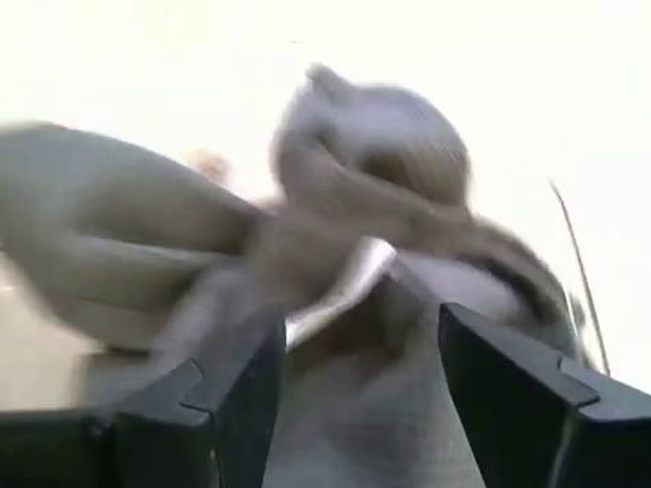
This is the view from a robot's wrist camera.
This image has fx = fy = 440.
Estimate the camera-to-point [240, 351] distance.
Approx. 7.6 cm.

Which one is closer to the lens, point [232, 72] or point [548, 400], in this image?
Point [548, 400].

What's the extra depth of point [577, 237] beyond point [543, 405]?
Approx. 21.4 cm.

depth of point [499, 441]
Approx. 7.8 cm.

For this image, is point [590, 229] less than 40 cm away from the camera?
Yep.

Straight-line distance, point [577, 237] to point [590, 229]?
Approx. 1.1 cm.

